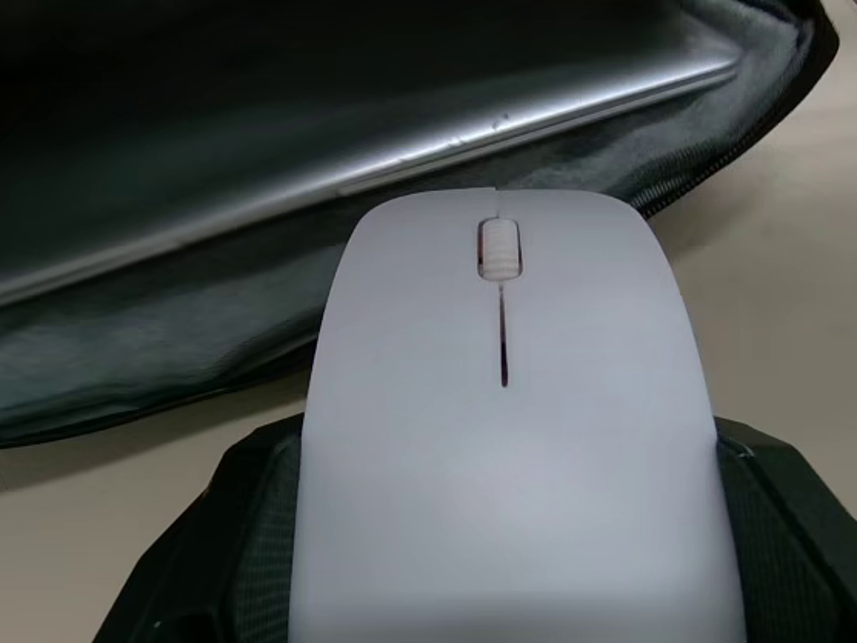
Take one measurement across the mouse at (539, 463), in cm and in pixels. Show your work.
Physical span: about 5.3 cm
Opposite edges: (300, 463), (716, 463)
Span in the image = 716 - 300 = 416 px
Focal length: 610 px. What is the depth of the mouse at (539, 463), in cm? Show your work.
Distance = focal length * physical span / span in the image = 610 * 5.3 / 416 = 7.8 cm
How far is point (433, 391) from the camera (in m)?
0.08
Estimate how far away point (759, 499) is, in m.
0.07
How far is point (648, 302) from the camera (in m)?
0.09
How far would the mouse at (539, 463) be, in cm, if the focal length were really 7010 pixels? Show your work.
Distance = focal length * physical span / span in the image = 7010 * 5.3 / 416 = 89.3 cm
